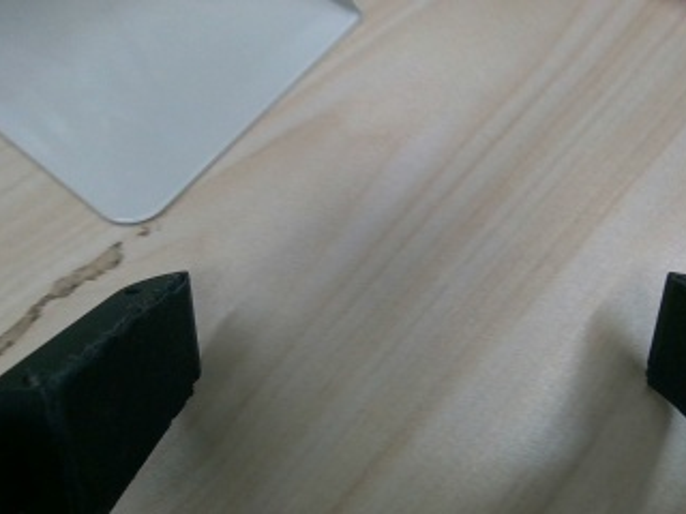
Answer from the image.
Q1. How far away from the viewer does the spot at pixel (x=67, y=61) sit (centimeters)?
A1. 13 cm

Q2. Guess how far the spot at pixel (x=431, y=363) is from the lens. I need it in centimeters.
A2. 10 cm

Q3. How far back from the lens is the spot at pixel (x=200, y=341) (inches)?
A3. 4 in

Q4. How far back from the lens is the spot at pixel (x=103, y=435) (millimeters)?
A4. 63 mm

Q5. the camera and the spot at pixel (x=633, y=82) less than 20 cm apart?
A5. Yep

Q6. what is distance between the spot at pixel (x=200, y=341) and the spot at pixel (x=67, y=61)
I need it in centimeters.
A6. 9 cm

